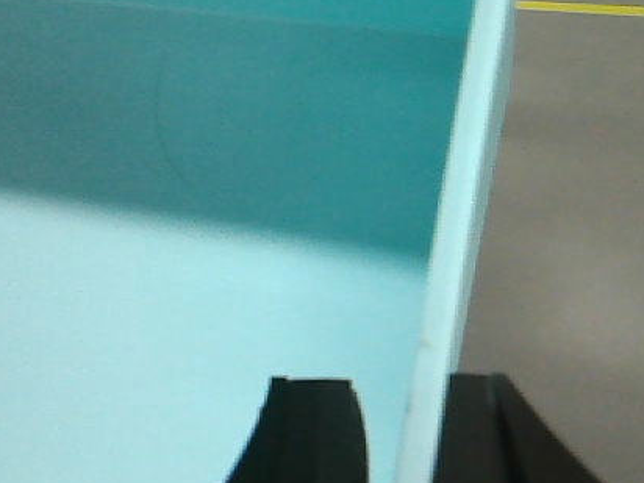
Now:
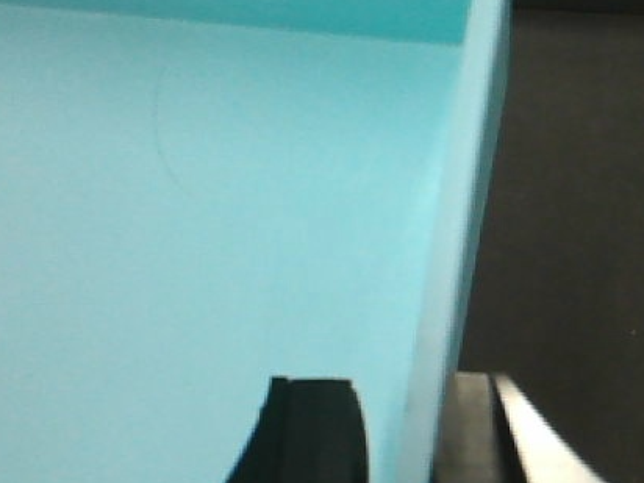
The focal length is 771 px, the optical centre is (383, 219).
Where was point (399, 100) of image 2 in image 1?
[408, 85]
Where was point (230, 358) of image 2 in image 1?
[237, 339]
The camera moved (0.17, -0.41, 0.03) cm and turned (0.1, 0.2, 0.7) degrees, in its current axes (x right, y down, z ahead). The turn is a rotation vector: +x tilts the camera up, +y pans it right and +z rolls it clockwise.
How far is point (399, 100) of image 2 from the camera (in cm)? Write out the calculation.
In image 1: (408, 85)
Lens distortion: small
Without the rotation = (408, 85) rotated by (-0.1, -0.2, -0.7) degrees = (404, 86)
Disparity in y = 86 - 100 = -14 px
Pixels from centre = 86 - 219 = -133 px
Depth = (focal length * move down - pixels from centre * move ahead) / disparity = (771 * (-0.41) - (-133) * 0.03) / (-14) = (-316.11 - (-3.99)) / (-14) = -312.12 / (-14) = 22.3 cm
